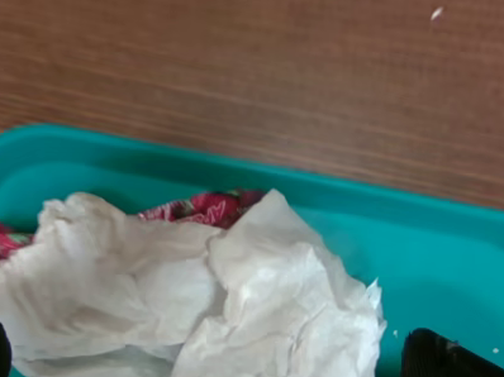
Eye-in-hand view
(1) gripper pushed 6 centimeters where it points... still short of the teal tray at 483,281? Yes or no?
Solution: Yes
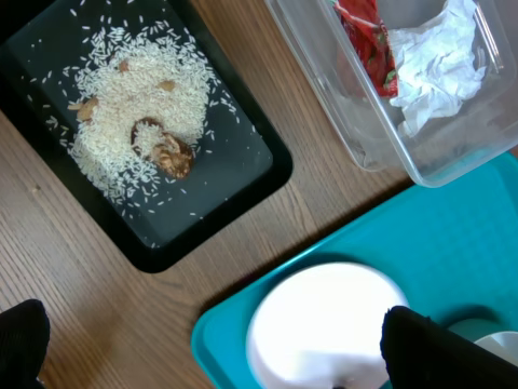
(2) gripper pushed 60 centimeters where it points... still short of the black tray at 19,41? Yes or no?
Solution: No
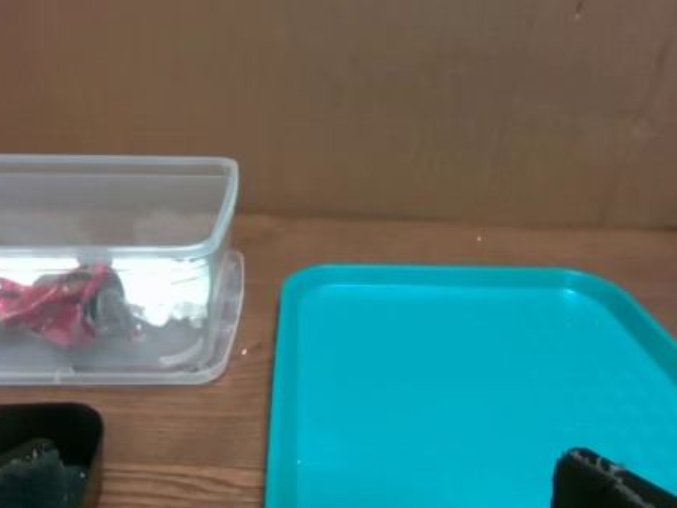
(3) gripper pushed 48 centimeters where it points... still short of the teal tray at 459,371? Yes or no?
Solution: No
